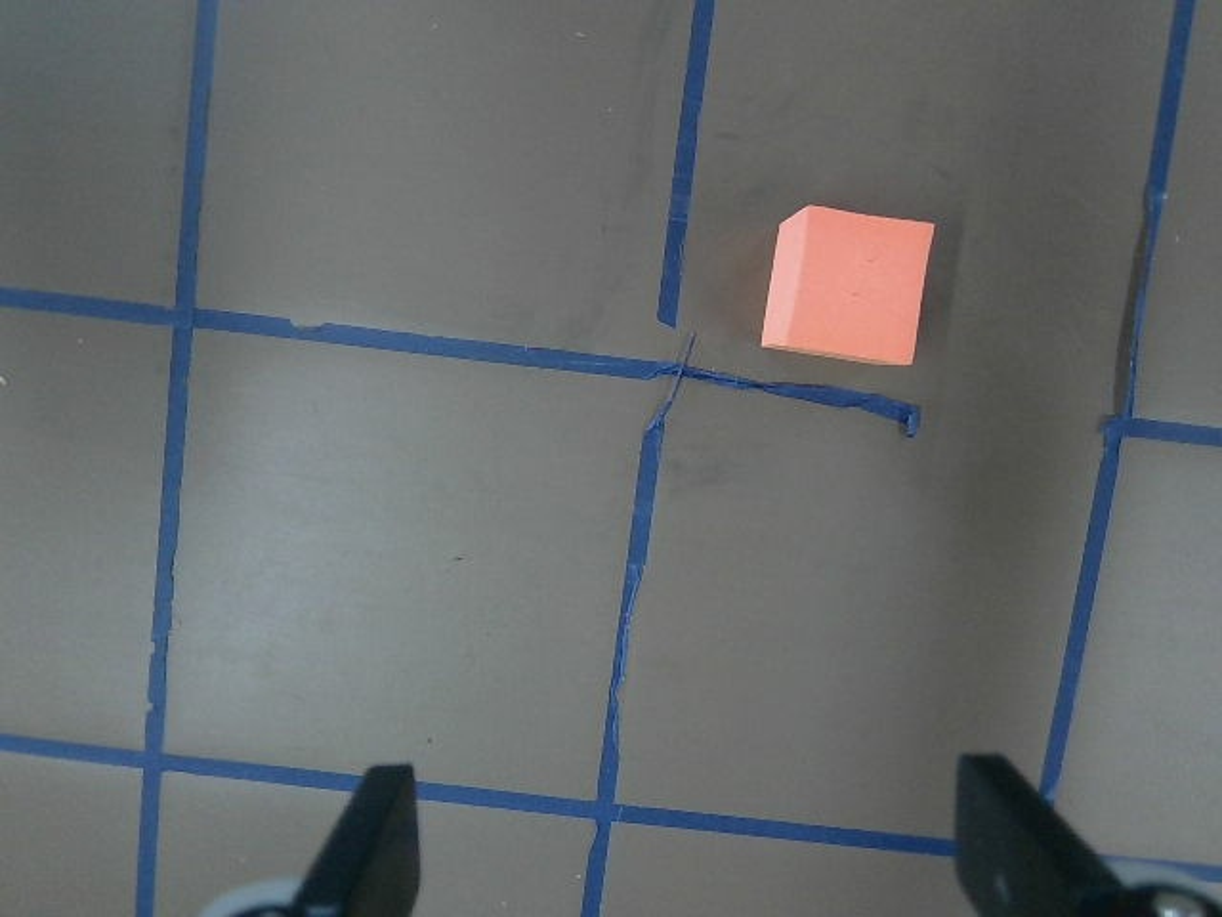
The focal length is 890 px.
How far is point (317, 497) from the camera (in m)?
0.465
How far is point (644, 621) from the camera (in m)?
0.473
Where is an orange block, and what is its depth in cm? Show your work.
Pixel: (846, 285)
Edges: (836, 355), (858, 214)
Size in pixels = √((858 − 836)² + (355 − 214)²) = 143 px
Real size ≈ 6.2 cm
Distance from the camera = focal length × real size / size in pixels = 890 × 6.2 / 143 = 38.6 cm
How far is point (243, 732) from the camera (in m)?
0.481
